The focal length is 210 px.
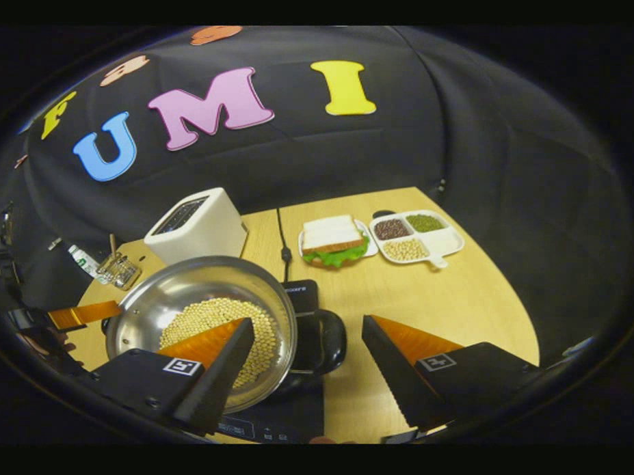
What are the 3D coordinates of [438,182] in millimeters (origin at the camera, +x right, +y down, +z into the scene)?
(493, -263, 696)

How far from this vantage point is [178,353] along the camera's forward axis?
72mm

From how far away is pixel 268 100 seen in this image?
42.1 centimetres

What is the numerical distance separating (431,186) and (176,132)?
929mm

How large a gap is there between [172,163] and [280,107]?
1.268 ft

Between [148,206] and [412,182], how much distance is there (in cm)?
100.2

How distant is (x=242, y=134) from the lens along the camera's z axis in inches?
19.17

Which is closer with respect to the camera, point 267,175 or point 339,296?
point 339,296

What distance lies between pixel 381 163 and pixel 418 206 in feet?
0.84

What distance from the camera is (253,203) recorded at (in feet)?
2.15

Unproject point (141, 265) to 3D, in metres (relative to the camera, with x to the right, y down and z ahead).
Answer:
(-0.542, 0.086, 0.451)

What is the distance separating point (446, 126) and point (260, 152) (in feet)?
2.23

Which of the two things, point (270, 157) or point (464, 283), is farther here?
point (270, 157)

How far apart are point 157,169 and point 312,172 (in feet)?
1.74

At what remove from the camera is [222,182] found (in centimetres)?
58.1

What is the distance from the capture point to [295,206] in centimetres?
53.2

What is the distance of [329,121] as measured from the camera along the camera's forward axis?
502mm

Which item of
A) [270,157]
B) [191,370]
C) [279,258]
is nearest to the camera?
[191,370]

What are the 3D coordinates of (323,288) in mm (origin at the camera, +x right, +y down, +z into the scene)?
(11, 85, 301)

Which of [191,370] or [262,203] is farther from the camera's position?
[262,203]

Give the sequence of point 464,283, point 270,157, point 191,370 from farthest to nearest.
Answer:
point 270,157, point 464,283, point 191,370

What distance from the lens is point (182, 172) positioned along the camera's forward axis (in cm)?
52.7

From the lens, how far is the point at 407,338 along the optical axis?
0.319ft
